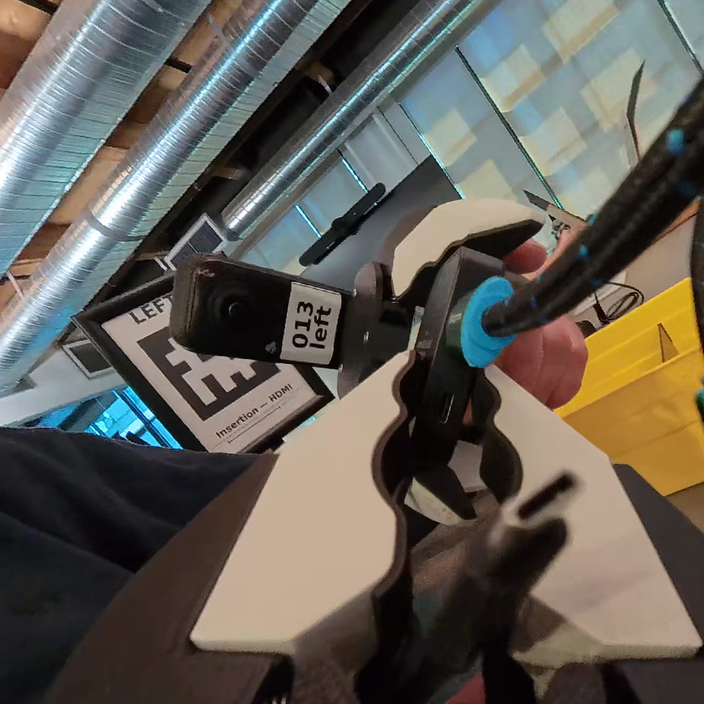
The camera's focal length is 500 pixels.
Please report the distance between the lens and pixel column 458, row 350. Approx. 5 in.
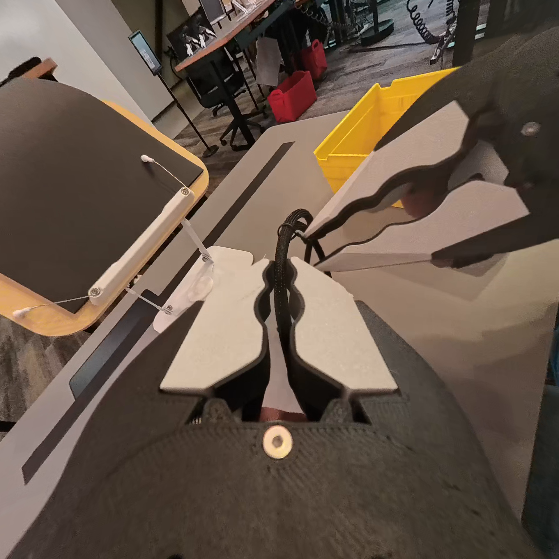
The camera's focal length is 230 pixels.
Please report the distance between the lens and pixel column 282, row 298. Approx. 5 in.
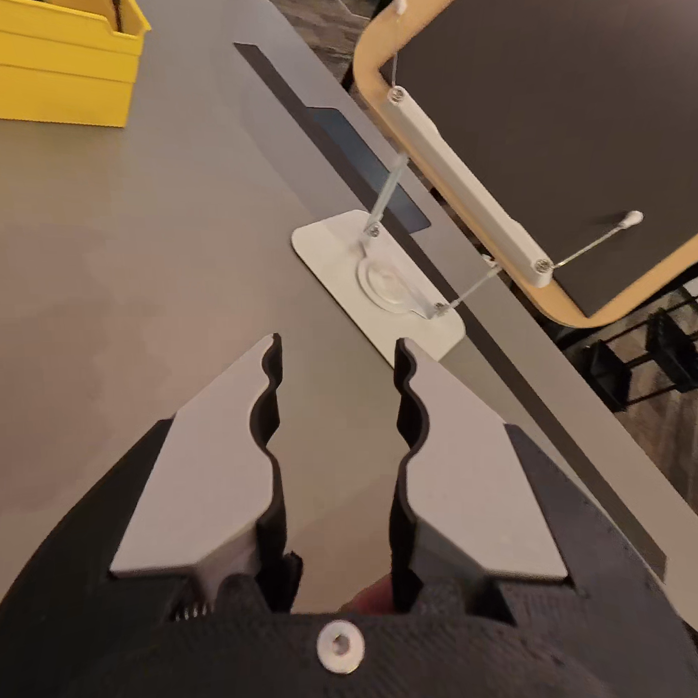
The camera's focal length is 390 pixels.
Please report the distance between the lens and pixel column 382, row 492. Approx. 14 in.
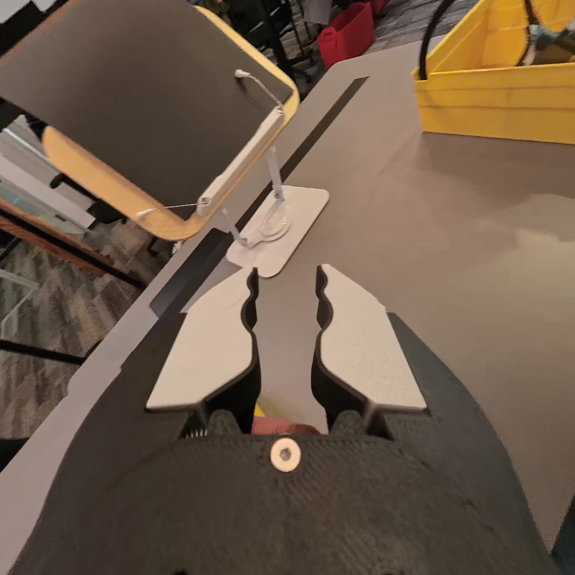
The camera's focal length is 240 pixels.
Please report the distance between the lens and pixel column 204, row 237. Approx. 25 in.
